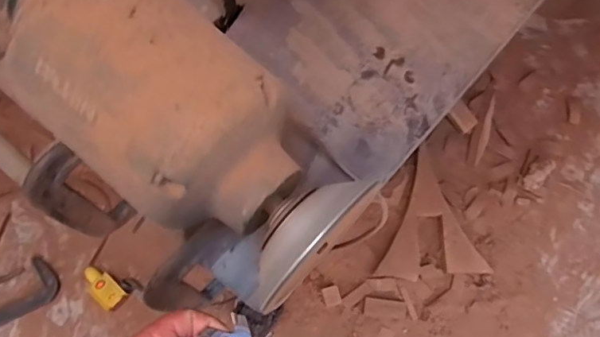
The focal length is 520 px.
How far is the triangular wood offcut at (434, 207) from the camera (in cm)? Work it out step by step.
Endpoints: (419, 149), (419, 277)
Real size ≈ 34.2 cm
Size in the image = 277 - 149 = 128 px
Distance = focal length · real size / size in the image = 520 · 34.2 / 128 = 138.9 cm
